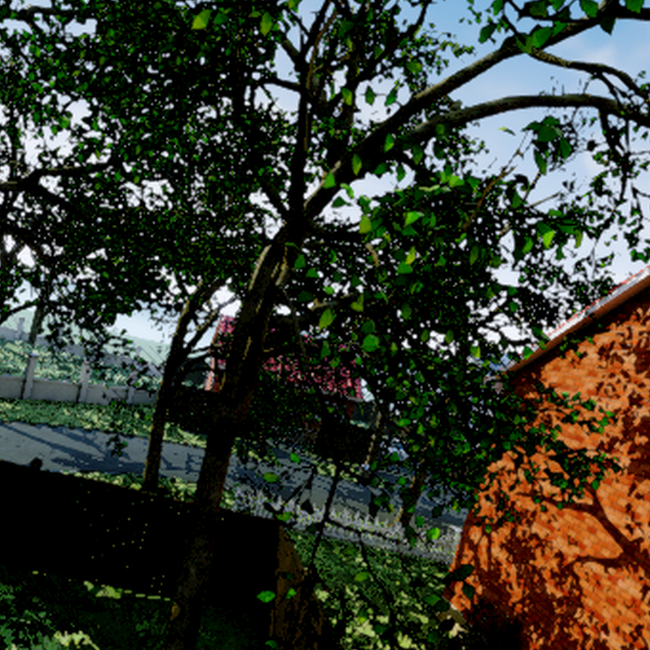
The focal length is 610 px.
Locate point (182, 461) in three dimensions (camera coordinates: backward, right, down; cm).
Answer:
(-2729, -670, 644)

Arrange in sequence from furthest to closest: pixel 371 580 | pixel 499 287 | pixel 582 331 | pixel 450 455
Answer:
1. pixel 371 580
2. pixel 582 331
3. pixel 450 455
4. pixel 499 287

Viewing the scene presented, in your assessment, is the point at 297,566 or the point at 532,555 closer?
the point at 297,566

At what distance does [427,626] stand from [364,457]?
2235cm

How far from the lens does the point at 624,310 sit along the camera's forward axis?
13.7 metres

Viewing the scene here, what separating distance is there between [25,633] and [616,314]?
44.2 feet

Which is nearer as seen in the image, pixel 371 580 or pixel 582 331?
pixel 582 331

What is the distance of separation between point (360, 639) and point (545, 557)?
461 centimetres

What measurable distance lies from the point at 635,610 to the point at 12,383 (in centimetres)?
2938

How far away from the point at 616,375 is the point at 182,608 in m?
9.62

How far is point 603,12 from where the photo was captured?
8.75 metres

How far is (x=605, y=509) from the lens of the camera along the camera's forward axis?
12347mm

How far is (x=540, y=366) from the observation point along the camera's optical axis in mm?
15809

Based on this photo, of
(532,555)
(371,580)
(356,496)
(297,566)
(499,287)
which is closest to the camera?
(499,287)

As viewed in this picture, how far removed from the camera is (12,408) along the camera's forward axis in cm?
2864

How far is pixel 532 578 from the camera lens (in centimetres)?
1359

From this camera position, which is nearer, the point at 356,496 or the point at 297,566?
the point at 297,566

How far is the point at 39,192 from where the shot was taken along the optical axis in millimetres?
9638

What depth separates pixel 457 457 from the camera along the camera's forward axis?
9.23 m

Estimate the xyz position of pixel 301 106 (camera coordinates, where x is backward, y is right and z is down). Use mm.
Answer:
(-5164, -238, -1707)

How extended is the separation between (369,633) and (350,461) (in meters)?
23.5

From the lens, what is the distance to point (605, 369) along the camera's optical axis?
537 inches

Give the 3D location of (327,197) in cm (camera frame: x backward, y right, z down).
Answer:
(-1015, -4, -194)
